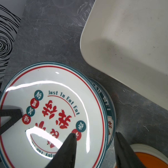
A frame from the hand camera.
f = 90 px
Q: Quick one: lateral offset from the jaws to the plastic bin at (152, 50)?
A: right: 12.8 cm
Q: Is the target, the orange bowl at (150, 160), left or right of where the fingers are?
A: right
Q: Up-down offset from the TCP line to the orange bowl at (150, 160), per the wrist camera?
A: down: 7.7 cm
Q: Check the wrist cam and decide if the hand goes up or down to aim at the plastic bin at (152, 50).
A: up
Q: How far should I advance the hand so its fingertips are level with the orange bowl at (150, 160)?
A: approximately 1.7 cm
